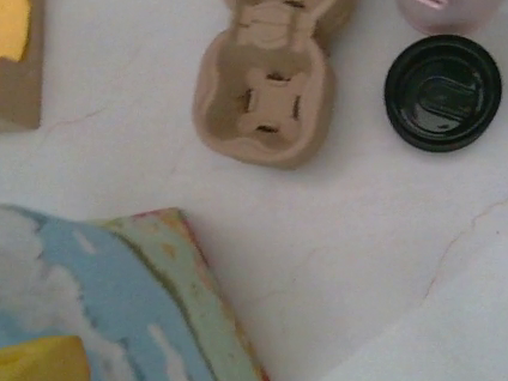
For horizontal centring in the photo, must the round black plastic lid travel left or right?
left
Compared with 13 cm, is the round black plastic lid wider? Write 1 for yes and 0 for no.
0
